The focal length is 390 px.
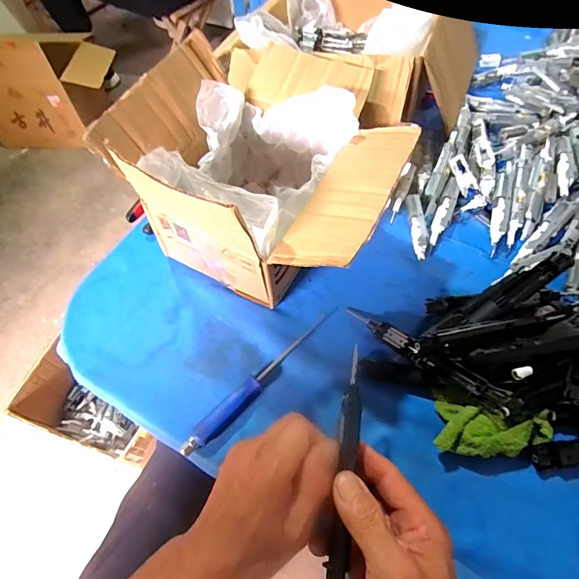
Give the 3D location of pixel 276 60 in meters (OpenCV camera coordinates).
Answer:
(-0.016, -0.276, 0.472)

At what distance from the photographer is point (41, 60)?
4.137 ft

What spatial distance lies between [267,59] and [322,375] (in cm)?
37.8

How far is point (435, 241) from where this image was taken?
0.468m

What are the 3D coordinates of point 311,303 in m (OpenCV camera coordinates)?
(0.025, 0.016, 0.441)

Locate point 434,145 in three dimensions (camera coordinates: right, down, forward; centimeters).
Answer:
(20.3, -20.1, 54.7)

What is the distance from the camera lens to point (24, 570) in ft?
3.215

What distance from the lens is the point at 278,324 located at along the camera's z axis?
0.427 m

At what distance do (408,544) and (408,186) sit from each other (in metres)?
0.392

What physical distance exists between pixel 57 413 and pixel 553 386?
1.023m

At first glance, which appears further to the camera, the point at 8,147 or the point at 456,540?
the point at 8,147

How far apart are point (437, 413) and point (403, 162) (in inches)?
9.37

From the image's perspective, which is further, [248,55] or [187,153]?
[248,55]

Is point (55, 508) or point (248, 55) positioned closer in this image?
point (248, 55)

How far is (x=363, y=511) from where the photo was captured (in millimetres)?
252

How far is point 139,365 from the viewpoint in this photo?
15.75 inches

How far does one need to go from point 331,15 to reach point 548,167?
43.6cm

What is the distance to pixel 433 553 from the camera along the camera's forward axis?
248mm

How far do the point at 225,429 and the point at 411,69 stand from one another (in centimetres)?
45.6

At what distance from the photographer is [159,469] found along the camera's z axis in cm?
47.3

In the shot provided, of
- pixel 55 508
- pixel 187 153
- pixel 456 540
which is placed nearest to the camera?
pixel 456 540

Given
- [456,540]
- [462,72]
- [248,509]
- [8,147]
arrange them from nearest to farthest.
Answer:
[248,509], [456,540], [462,72], [8,147]

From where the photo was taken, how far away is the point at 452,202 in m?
0.482
